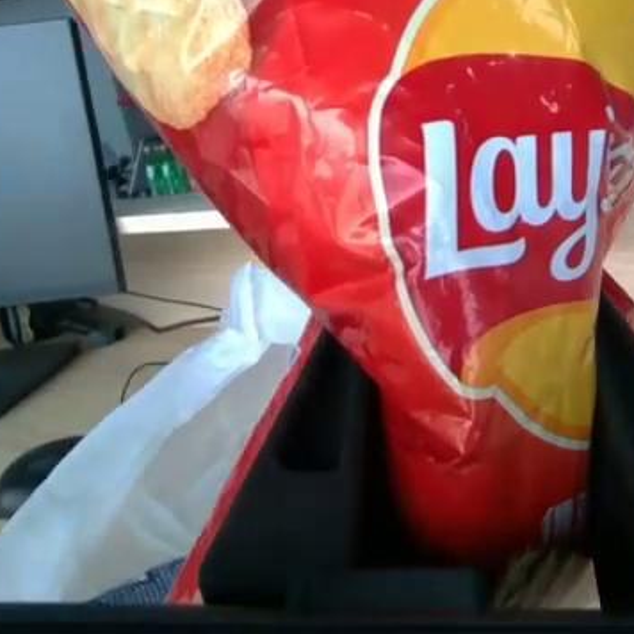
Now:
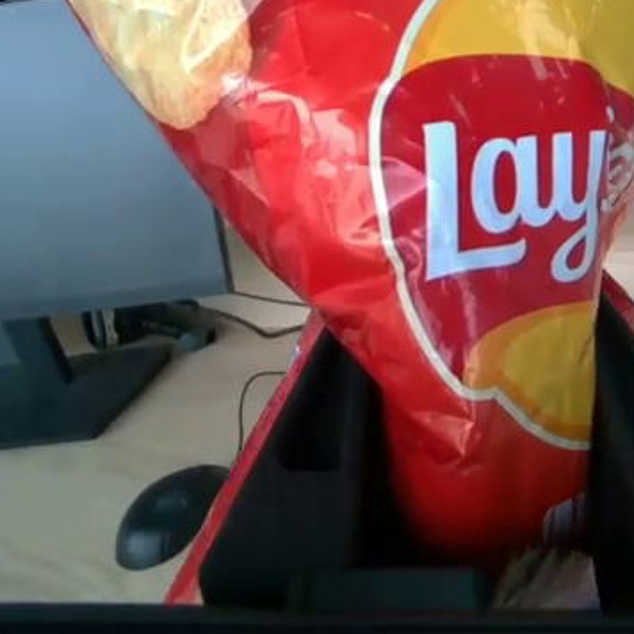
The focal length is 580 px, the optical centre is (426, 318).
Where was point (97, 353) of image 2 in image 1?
[11, 349]
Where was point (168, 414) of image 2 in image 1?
[65, 399]
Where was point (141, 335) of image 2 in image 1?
[57, 333]
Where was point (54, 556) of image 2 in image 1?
out of view
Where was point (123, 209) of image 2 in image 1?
[25, 215]
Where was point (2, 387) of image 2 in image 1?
out of view
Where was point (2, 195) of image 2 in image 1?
out of view
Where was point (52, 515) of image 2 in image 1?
out of view
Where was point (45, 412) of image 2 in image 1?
out of view
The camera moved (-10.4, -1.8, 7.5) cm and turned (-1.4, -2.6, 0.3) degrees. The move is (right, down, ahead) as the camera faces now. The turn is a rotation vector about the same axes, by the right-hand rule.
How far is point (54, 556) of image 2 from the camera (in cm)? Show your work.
Same point in image 1: out of view, so can't triangulate
Estimated depth ≈ 37.9 cm
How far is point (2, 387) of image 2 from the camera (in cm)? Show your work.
Same point in image 1: out of view, so can't triangulate
Estimated depth ≈ 62.2 cm
